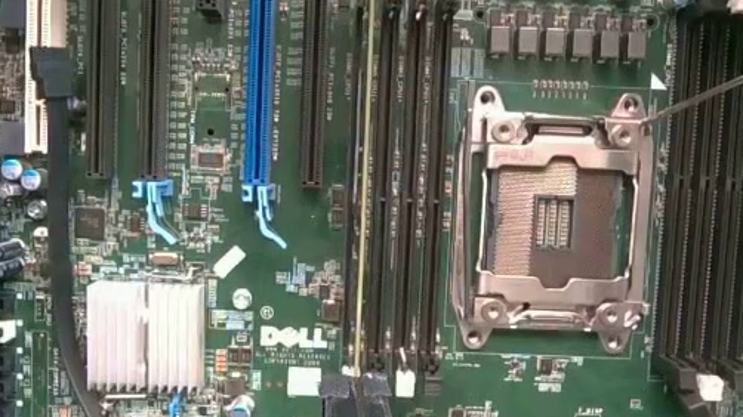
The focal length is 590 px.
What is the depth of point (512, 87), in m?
0.23
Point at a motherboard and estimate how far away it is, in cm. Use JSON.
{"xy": [444, 204], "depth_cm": 22.8}
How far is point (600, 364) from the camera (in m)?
0.23
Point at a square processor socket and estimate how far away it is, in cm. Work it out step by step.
Pixel: (555, 259)
Endpoints: (547, 330), (556, 116)
Apparent size = √((556 - 547)² + (330 - 116)²) = 214 px
True size ≈ 8.3 cm
Distance from the camera = focal length × true size / apparent size = 590 × 8.3 / 214 = 22.9 cm
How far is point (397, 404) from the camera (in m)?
0.23
